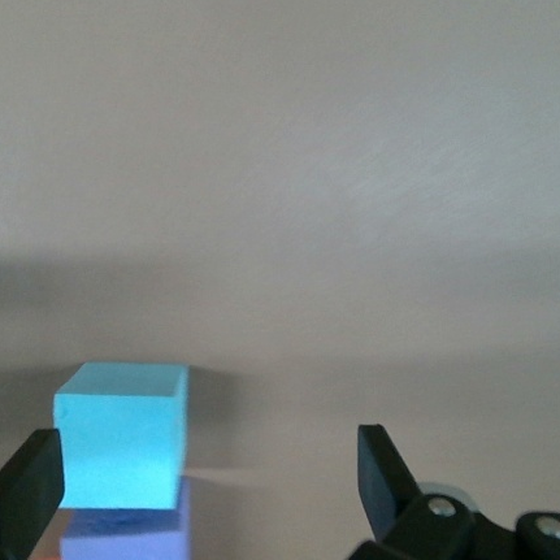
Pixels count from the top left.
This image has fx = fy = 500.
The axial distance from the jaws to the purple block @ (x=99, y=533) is 8.1 cm.
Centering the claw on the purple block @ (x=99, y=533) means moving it 6.2 cm left and 9.5 cm down.
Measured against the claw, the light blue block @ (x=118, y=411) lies left.
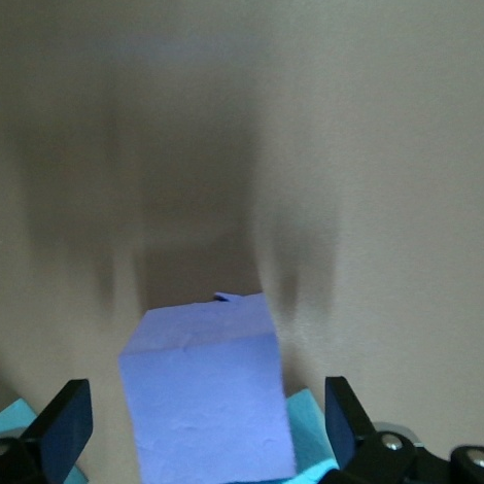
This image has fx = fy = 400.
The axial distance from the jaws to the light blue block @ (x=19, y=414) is 3.4 cm.
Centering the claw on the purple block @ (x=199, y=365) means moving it 0.3 cm left and 1.3 cm up.
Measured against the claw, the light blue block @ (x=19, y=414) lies left.
